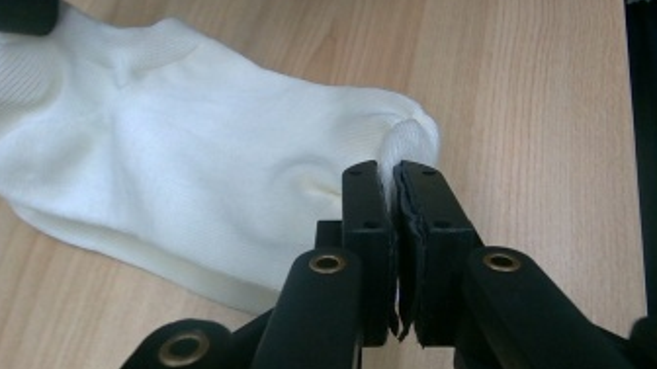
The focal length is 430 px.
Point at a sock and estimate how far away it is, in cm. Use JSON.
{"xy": [165, 153], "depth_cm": 14.8}
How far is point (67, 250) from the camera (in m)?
0.161
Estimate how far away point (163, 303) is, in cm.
14.6
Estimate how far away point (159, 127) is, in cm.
15.5
